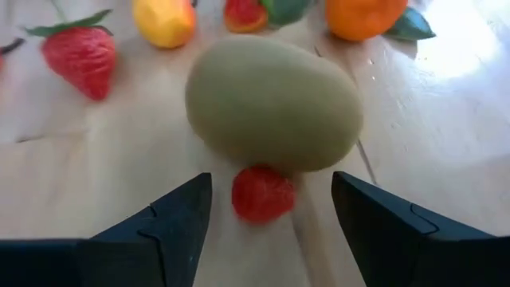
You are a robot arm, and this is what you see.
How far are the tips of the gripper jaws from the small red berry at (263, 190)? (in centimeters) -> I'd put it at 0.9cm.
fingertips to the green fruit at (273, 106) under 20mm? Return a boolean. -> False
